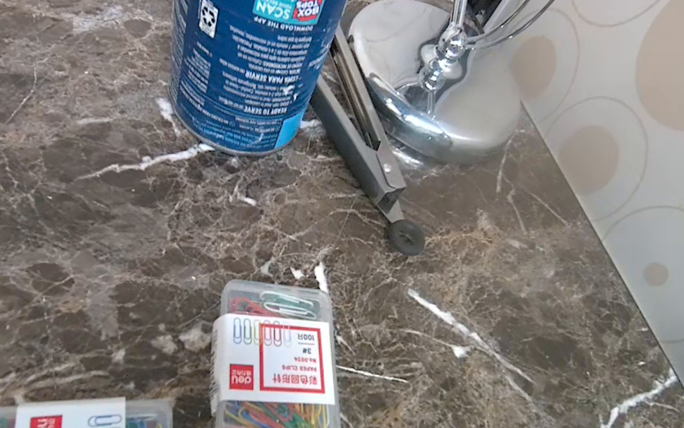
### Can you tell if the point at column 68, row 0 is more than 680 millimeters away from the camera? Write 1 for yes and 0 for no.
0

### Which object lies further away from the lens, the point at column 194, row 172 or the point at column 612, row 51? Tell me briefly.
The point at column 612, row 51 is the farther one.

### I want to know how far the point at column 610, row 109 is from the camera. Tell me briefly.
Depth: 457 millimeters.

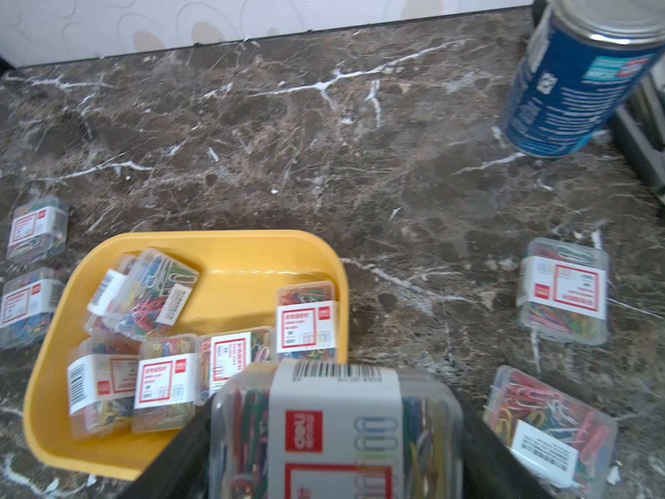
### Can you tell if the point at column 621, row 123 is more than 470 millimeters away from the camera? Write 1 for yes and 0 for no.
0

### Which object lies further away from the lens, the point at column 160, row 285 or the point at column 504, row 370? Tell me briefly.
The point at column 160, row 285 is the farther one.

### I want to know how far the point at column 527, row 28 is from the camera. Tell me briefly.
Depth: 332 millimeters.

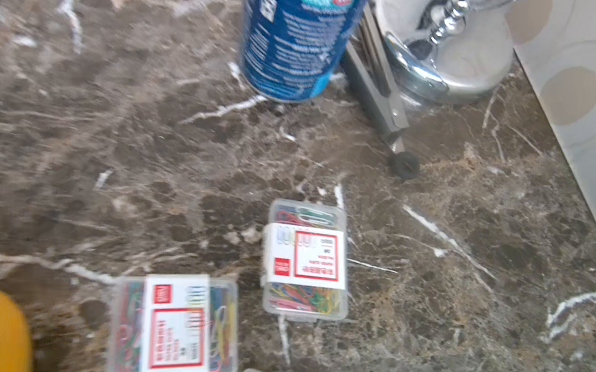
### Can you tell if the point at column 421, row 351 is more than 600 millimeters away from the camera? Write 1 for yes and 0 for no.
0

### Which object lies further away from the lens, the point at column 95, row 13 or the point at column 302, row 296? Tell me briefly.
The point at column 95, row 13 is the farther one.

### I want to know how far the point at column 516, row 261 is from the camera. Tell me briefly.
Depth: 278 millimeters.

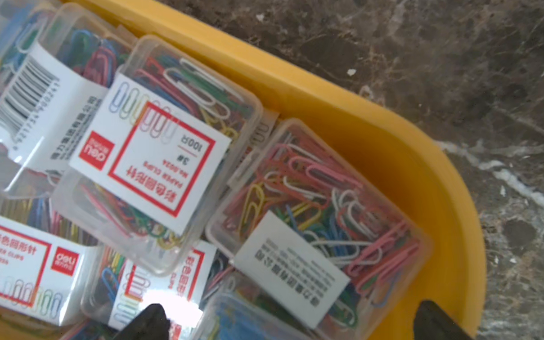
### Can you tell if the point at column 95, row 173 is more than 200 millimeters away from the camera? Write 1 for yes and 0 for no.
0

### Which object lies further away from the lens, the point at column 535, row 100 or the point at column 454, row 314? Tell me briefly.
The point at column 535, row 100 is the farther one.

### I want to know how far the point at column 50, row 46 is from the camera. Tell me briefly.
Depth: 110 millimeters.

